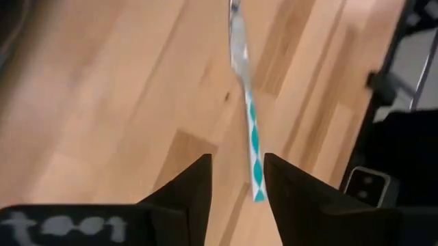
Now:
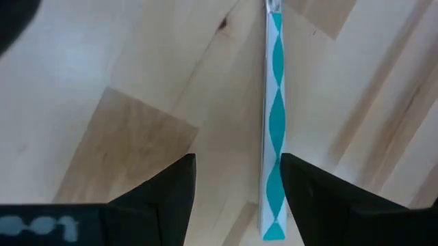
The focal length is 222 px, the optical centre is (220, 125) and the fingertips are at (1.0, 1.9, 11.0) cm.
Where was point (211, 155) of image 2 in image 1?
[224, 159]
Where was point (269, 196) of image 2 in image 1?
[255, 175]
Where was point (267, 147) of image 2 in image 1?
[251, 150]
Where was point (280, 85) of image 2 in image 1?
[254, 121]
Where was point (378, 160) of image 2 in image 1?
[309, 151]
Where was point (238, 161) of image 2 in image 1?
[237, 161]
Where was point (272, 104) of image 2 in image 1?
[251, 131]
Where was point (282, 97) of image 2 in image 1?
[256, 127]
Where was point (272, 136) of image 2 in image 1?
[253, 145]
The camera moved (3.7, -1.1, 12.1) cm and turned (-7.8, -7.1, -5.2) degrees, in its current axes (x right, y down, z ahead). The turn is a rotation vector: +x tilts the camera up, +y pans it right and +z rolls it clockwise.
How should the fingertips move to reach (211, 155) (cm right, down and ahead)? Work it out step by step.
In image 1: (224, 159)
Lens distortion: small
With the camera's turn undone = (224, 159) rotated by (7.8, 7.1, 5.2) degrees = (250, 130)
Disparity in x = 250 - 211 = 39 px
Pixels from centre = 250 - 220 = 30 px
Depth = (focal length · move right - pixels from centre · move ahead) / disparity = (222 · 3.7 - 30 · 12.1) / 39 = (821.4 - 363) / 39 = 458.4 / 39 = 11.8 cm
Right of the camera = (x - centre x) · depth / focal length = (211 - 220) · 11.8 / 222 = -0.5 cm
Down from the camera = (y - centre y) · depth / focal length = (155 - 125) · 11.8 / 222 = 1.6 cm
Offset = (right, down, depth) - fingertips = (-0.5, 1.6, 11.8) - (1.0, 1.9, 11.0) = (-1.5, -0.3, 0.8) cm
Between the fingers? maybe
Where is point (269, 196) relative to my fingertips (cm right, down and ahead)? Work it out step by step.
In image 1: (255, 175)
Lens distortion: small
With the camera's turn undone = (255, 175) rotated by (7.8, 7.1, 5.2) degrees = (279, 149)
Disparity in y = 149 - 196 = -47 px
Pixels from centre = 149 - 125 = 24 px
Depth = (focal length · move down - pixels from centre · move ahead) / disparity = (222 · (-1.1) - 24 · 12.1) / (-47) = (-244.2 - 290.4) / (-47) = -534.6 / (-47) = 11.4 cm
Right of the camera = (x - centre x) · depth / focal length = (269 - 220) · 11.4 / 222 = 2.5 cm
Down from the camera = (y - centre y) · depth / focal length = (196 - 125) · 11.4 / 222 = 3.6 cm
Offset = (right, down, depth) - fingertips = (2.5, 3.6, 11.4) - (1.0, 1.9, 11.0) = (1.5, 1.7, 0.4) cm
Between the fingers? no
